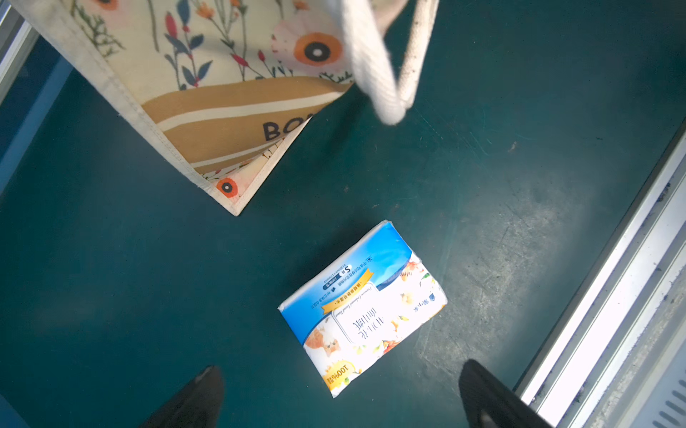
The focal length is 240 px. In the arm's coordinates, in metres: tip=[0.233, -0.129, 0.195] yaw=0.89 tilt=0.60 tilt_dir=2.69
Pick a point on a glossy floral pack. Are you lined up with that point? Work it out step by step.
Glossy floral pack: pixel (370, 299)
Spot straight below the gripper: (359, 302)
Offset right in the picture: about 0.009 m
Offset up in the picture: about 0.002 m
Picture right, in the arm's axes = (cos(yaw), sin(yaw)) = (cos(0.89), sin(0.89)) = (0.629, 0.777)
Picture up, in the arm's axes = (-sin(yaw), cos(yaw)) = (-0.777, 0.629)
Move = offset right * picture right + offset up * picture up = 0.009 * (0.629, 0.777) + 0.002 * (-0.777, 0.629) = (0.004, 0.008) m
New position = tip + move = (0.233, -0.129) + (0.004, 0.008) = (0.237, -0.121) m
Length of the move = sqrt(0.004^2 + 0.008^2) = 0.009 m
Lined up (within 0.02 m)? 0.009 < 0.02, so yes
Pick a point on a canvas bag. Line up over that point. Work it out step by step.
Canvas bag: pixel (218, 75)
Spot straight below the gripper: (359, 302)
Offset right in the picture: about -0.076 m
Offset up in the picture: about 0.138 m
Picture right, in the arm's axes = (cos(yaw), sin(yaw)) = (cos(0.89), sin(0.89)) = (0.629, 0.777)
Picture up, in the arm's axes = (-sin(yaw), cos(yaw)) = (-0.777, 0.629)
Move = offset right * picture right + offset up * picture up = -0.076 * (0.629, 0.777) + 0.138 * (-0.777, 0.629) = (-0.155, 0.028) m
New position = tip + move = (0.233, -0.129) + (-0.155, 0.028) = (0.078, -0.101) m
Length of the move = sqrt((-0.155)^2 + 0.028^2) = 0.158 m
Lined up already (within 0.02 m)? 0.158 >= 0.02, so no
